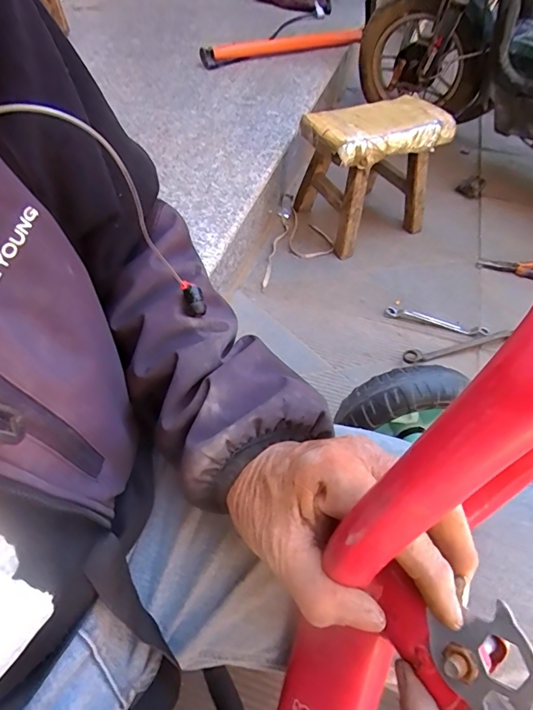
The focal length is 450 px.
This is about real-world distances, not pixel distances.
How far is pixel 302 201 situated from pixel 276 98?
0.275 metres

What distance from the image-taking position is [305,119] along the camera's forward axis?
89.6 cm

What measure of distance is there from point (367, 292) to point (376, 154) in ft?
0.875

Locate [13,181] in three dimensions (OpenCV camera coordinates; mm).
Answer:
(-102, -70, 180)

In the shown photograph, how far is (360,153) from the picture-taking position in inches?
33.75

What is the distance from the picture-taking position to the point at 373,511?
0.173 metres

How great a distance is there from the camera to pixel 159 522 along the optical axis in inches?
12.91

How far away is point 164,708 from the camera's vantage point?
290 mm

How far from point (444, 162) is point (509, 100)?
0.669 feet

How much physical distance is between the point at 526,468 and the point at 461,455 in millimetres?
113

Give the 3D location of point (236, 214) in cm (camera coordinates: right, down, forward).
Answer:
(-5.4, -25.6, 81.4)

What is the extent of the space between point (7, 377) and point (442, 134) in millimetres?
993

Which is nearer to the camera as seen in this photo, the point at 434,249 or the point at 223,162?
the point at 223,162

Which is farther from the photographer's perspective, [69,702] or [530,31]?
[530,31]

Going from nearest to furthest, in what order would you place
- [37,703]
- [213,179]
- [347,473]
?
[347,473] → [37,703] → [213,179]

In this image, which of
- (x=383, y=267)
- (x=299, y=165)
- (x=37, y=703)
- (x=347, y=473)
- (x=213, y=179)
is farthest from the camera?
(x=299, y=165)

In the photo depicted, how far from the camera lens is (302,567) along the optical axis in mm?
207

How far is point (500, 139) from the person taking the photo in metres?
1.172

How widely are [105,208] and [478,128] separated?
1.482 meters

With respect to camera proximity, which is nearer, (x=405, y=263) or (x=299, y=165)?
(x=405, y=263)

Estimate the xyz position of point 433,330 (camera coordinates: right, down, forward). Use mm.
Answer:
(327, -48, 877)

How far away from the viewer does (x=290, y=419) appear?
0.258 m

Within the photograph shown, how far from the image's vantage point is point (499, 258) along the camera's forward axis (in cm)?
101.0
